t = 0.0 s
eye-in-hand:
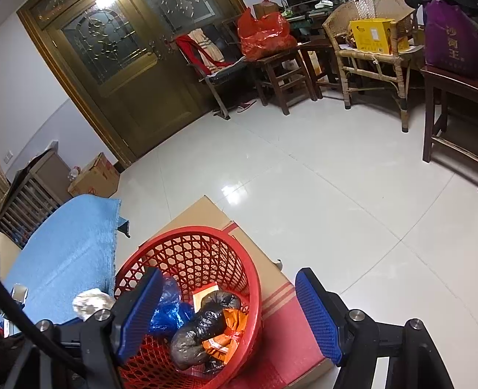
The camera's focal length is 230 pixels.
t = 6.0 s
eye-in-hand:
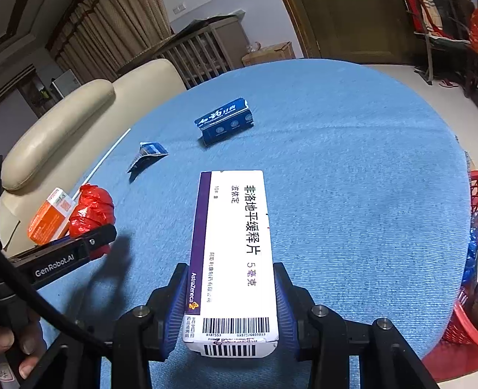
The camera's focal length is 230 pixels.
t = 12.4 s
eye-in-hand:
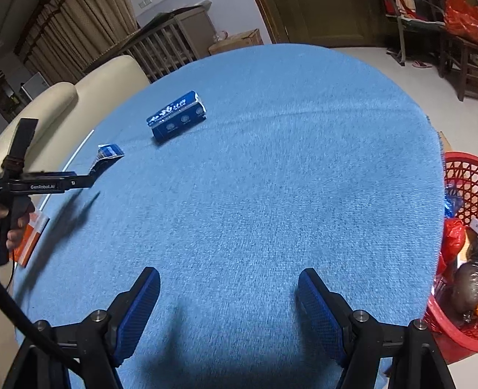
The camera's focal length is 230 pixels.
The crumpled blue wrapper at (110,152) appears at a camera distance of 36 centimeters.
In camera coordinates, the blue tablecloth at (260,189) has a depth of 20 centimeters.
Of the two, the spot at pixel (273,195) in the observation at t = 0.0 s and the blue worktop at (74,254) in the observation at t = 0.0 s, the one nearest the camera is the blue worktop at (74,254) in the observation at t = 0.0 s.
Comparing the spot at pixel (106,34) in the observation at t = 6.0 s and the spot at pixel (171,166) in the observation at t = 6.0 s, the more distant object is the spot at pixel (106,34) in the observation at t = 6.0 s.
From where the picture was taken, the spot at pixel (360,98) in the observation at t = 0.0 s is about 144 centimeters away.
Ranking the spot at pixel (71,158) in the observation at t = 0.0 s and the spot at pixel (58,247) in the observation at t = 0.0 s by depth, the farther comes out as the spot at pixel (71,158) in the observation at t = 0.0 s.
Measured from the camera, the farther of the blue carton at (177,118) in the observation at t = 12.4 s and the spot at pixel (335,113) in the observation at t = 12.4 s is the blue carton at (177,118) in the observation at t = 12.4 s.
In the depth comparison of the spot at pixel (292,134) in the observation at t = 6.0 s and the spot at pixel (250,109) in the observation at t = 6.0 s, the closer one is the spot at pixel (292,134) in the observation at t = 6.0 s.
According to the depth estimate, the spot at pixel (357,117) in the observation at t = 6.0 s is 27 centimeters from the camera.
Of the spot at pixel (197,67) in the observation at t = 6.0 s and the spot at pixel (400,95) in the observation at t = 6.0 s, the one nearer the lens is the spot at pixel (400,95) in the observation at t = 6.0 s.
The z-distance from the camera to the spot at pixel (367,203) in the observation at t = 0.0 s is 85 centimeters.
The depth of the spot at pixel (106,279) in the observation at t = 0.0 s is 26 centimeters.
